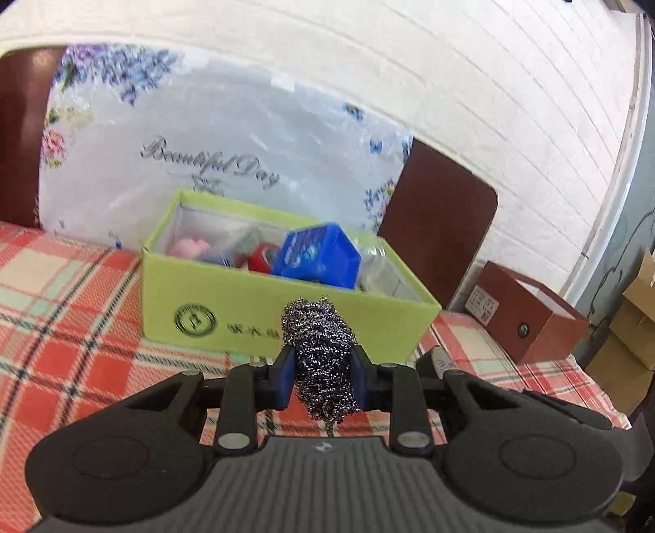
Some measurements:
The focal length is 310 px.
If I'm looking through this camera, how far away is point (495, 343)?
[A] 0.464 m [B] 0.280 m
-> A
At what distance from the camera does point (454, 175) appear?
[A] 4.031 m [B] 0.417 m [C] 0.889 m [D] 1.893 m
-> B
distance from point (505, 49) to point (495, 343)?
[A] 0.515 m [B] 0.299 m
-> A
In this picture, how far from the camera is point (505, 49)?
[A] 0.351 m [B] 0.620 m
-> A
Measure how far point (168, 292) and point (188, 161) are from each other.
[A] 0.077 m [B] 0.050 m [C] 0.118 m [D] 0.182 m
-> D
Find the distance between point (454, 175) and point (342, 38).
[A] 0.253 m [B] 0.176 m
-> A
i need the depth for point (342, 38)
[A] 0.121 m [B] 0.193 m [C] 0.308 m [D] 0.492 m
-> C
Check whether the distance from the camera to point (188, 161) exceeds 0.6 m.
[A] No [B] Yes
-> A
